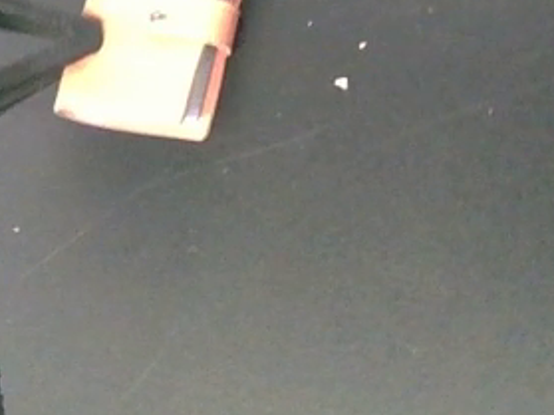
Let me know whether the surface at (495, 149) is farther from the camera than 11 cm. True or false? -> True.
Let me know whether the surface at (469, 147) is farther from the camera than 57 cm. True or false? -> False.
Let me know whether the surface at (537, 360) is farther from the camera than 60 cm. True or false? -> False.
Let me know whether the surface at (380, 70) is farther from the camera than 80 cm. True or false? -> False.
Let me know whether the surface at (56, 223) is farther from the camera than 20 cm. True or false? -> True.
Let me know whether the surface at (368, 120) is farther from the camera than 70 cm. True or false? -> False.
